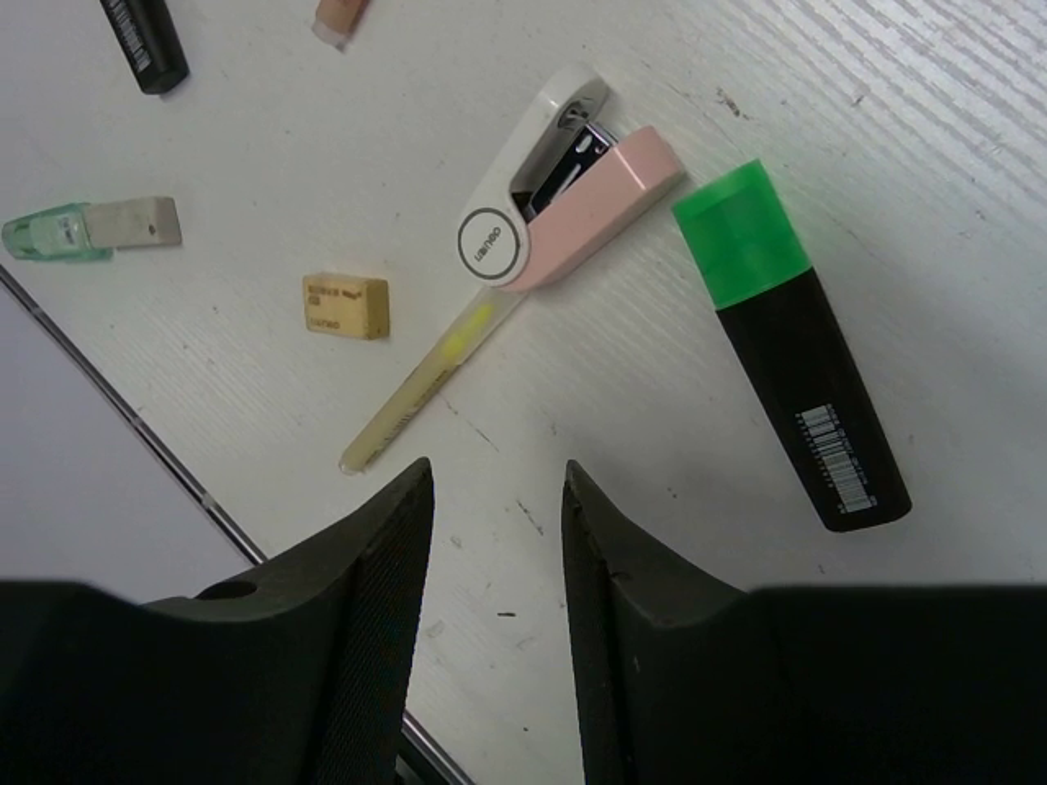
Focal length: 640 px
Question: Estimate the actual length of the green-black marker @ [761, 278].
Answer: 103 millimetres

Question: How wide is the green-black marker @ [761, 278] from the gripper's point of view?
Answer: 25 millimetres

